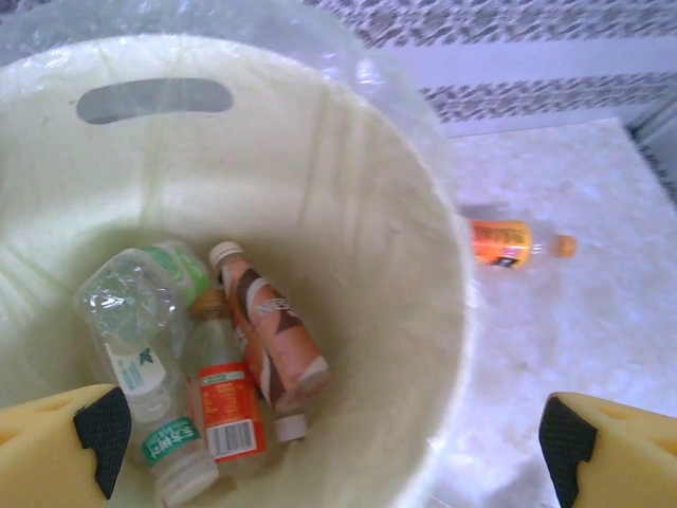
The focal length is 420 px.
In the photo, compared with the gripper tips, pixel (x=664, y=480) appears lower.
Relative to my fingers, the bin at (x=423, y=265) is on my right.
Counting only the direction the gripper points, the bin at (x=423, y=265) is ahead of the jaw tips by 13.6 cm.
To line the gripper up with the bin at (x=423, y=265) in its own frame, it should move 4.9 cm to the right and 3.3 cm down.
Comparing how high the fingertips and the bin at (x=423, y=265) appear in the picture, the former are lower.
